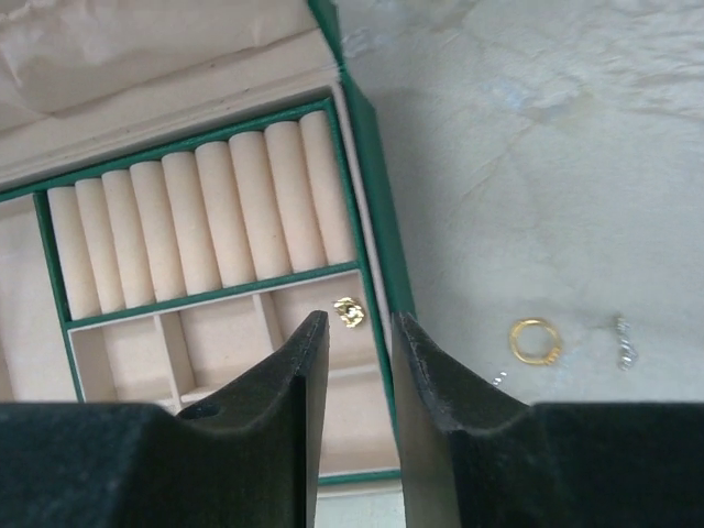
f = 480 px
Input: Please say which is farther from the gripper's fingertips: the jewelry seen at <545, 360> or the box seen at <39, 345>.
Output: box
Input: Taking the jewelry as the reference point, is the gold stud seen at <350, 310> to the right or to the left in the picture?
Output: left
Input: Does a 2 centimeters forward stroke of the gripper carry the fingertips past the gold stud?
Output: no
